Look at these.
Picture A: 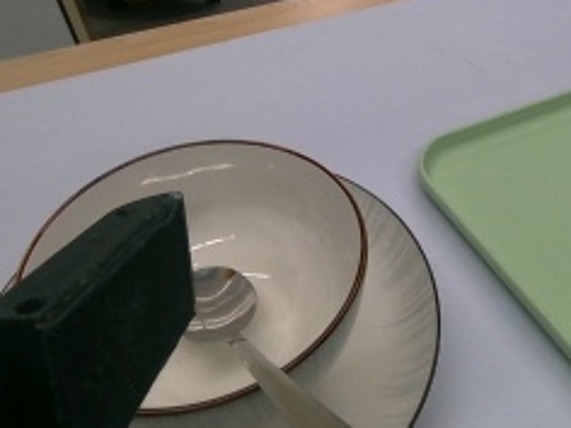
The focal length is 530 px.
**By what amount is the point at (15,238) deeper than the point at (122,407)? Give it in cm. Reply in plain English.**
Relative to the camera, the point at (15,238) is deeper than the point at (122,407) by 22.4 cm.

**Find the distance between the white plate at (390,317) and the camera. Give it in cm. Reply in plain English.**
The distance from the camera to the white plate at (390,317) comes out to 22.3 cm.

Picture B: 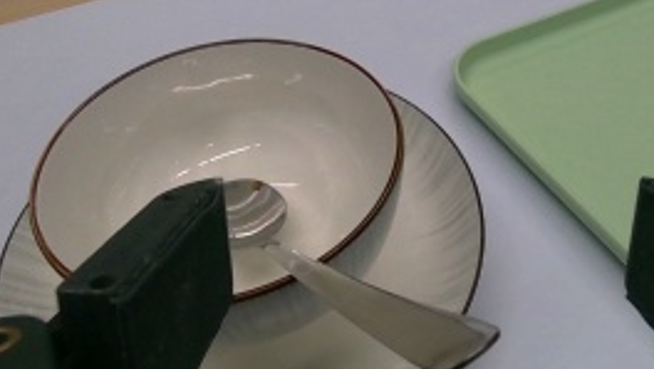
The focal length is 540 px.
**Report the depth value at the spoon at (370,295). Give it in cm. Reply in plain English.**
The z-distance from the camera to the spoon at (370,295) is 10.0 cm.

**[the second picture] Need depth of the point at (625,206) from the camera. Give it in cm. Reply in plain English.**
The distance from the camera to the point at (625,206) is 22.3 cm.

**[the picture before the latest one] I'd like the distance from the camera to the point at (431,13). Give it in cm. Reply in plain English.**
The depth of the point at (431,13) is 44.1 cm.

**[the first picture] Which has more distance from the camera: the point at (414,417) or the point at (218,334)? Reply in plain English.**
In terms of distance to the camera, between the point at (218,334) and the point at (414,417) the larger belongs to the point at (218,334).

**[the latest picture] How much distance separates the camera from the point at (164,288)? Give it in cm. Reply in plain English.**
The photo places the point at (164,288) at a depth of 7.6 cm.

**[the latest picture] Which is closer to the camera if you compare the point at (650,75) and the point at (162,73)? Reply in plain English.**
Out of the point at (650,75) and the point at (162,73), closest to the camera is the point at (162,73).

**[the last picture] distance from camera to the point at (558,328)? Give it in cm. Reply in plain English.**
The distance from the camera to the point at (558,328) comes out to 19.3 cm.

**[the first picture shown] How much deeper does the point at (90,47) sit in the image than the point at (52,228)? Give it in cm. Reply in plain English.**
The depth gap between the point at (52,228) and the farther point at (90,47) is 28.1 cm.

